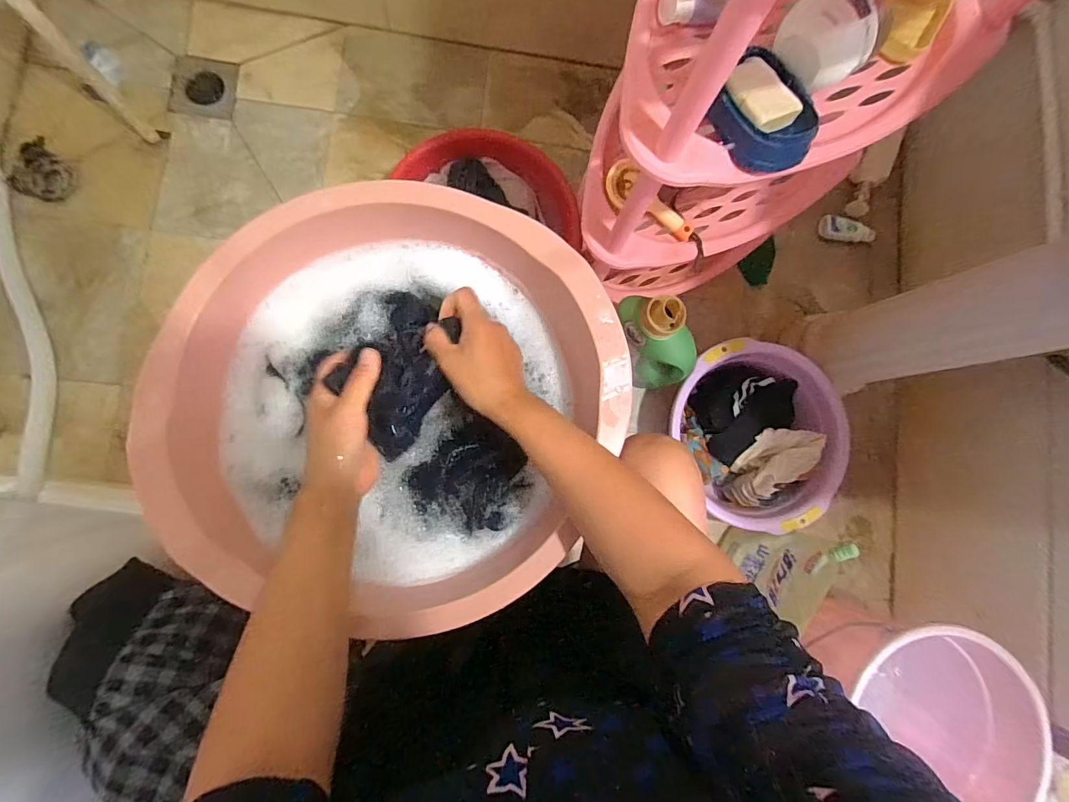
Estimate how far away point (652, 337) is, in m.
0.765
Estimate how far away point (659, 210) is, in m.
0.650
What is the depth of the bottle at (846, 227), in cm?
101.3
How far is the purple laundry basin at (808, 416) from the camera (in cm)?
89.6
